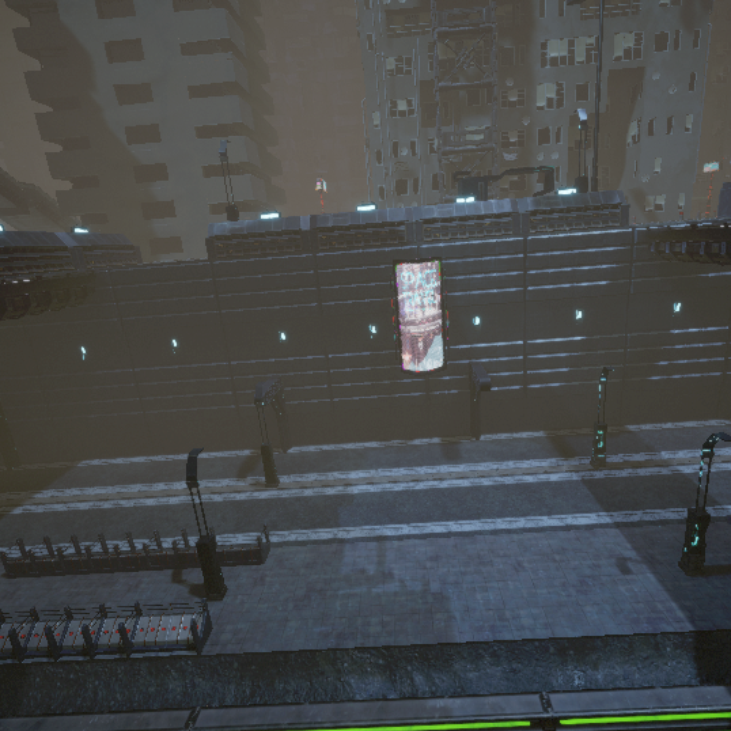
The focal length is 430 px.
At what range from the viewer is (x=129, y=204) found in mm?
38949

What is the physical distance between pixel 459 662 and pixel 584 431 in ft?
57.4

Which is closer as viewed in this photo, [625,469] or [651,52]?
[625,469]

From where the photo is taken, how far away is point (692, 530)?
1452 cm

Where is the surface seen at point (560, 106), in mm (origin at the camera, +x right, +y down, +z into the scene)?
(15940, -21093, 34275)

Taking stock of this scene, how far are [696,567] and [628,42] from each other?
3809cm

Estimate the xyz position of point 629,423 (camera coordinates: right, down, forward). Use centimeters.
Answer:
(1676, 364, 2655)

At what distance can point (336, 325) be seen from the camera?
85.9ft

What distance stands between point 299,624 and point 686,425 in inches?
981

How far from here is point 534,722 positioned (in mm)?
11953

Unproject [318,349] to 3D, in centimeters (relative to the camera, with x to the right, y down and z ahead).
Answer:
(-278, -97, 2670)

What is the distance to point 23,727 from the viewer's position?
43.6 feet

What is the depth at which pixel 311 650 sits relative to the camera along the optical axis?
14081 mm

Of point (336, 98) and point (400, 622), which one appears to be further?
point (336, 98)

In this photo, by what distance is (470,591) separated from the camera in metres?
15.5

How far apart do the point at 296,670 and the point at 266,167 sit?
138 feet

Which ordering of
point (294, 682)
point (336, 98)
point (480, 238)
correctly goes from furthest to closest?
1. point (336, 98)
2. point (480, 238)
3. point (294, 682)

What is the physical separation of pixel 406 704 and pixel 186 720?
6283mm

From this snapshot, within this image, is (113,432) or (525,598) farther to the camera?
(113,432)

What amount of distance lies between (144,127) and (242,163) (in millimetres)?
8220

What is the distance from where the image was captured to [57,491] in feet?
85.7

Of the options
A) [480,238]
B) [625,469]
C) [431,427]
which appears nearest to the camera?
[625,469]

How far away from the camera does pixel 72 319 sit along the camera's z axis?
1068 inches
